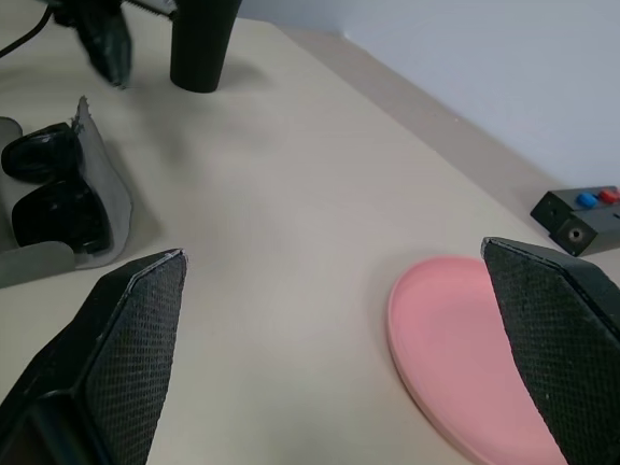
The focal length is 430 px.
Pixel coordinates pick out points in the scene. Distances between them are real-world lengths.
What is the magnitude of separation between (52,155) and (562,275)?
0.337 metres

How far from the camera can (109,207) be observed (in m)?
0.298

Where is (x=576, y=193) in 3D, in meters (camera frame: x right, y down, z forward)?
(0.341, -0.050, 0.555)

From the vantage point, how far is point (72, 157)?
311mm

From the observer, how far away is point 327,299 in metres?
0.316

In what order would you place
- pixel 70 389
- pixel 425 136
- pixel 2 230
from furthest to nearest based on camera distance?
pixel 425 136 > pixel 2 230 > pixel 70 389

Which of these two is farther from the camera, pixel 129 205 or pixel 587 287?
pixel 129 205

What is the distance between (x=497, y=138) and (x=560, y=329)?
0.733 metres

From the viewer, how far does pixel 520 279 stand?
8.8 cm

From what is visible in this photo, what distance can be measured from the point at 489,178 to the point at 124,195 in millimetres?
477

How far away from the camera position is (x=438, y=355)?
0.301 metres

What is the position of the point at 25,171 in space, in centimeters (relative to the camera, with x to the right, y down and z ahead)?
(-21.1, -4.5, 30.4)

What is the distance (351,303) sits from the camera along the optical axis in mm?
322

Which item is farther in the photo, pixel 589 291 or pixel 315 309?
pixel 315 309

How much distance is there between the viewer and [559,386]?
0.075 m

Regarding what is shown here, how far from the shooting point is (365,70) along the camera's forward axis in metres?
0.804

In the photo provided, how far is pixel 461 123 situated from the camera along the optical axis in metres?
0.736

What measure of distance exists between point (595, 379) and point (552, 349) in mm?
11

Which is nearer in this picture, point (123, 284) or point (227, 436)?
point (123, 284)

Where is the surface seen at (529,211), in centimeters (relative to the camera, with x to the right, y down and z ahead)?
(27.6, -2.6, 54.5)

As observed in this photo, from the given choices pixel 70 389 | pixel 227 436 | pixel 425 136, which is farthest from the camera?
pixel 425 136

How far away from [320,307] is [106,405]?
253 millimetres

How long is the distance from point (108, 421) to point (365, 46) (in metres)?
0.940
